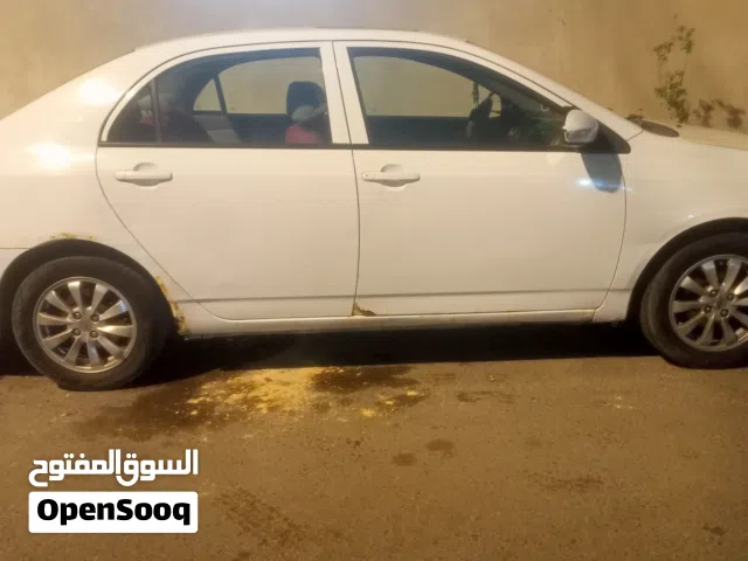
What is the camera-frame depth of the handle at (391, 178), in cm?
309.5
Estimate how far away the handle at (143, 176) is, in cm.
308.3
